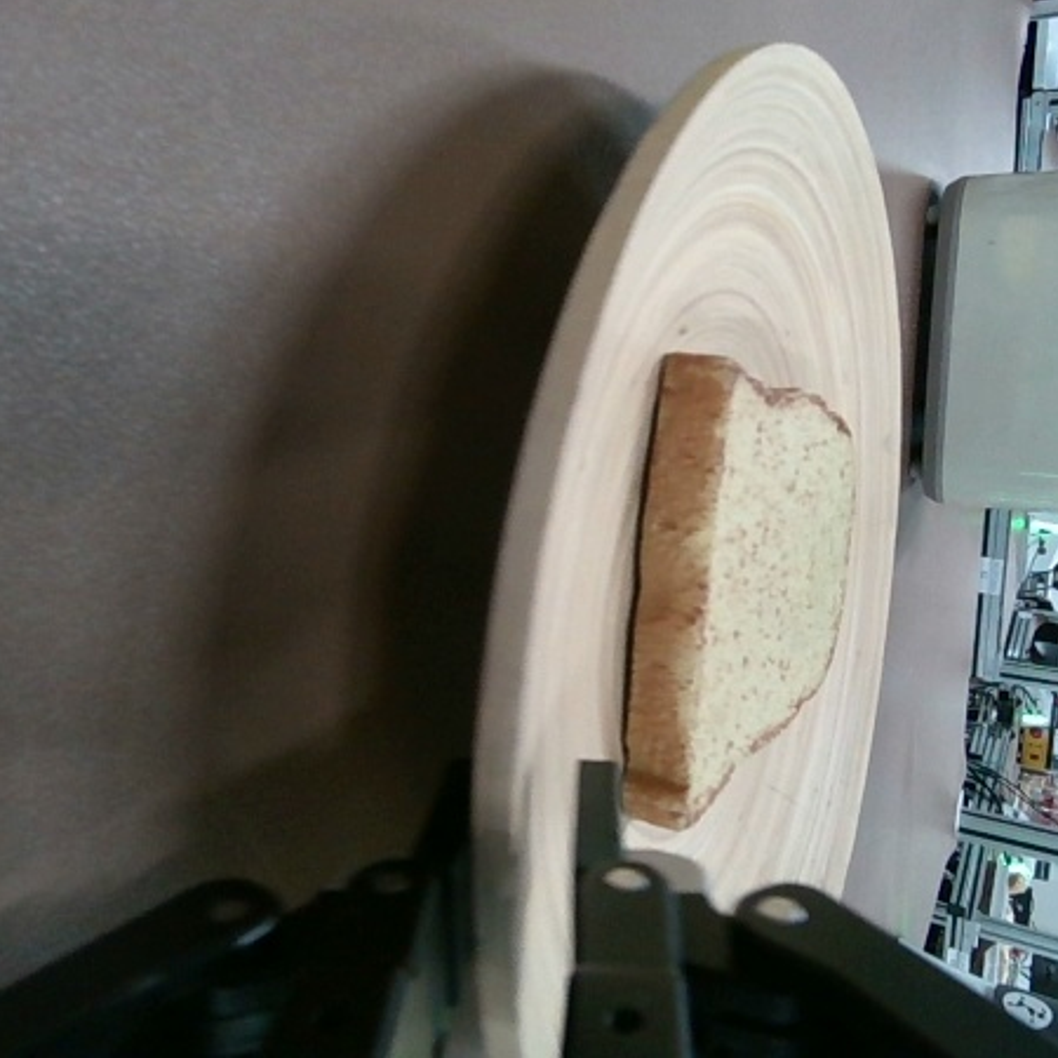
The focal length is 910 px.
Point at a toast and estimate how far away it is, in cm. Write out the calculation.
Location: (748, 577)
Edges: (716, 799), (760, 383)
Apparent size = sqrt((760 - 716)**2 + (799 - 383)**2) = 418 px
True size ~ 11.0 cm
Depth = focal length * true size / apparent size = 910 * 11.0 / 418 = 23.9 cm
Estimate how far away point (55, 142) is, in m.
0.108
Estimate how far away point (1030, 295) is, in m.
0.632
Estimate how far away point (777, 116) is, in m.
0.219
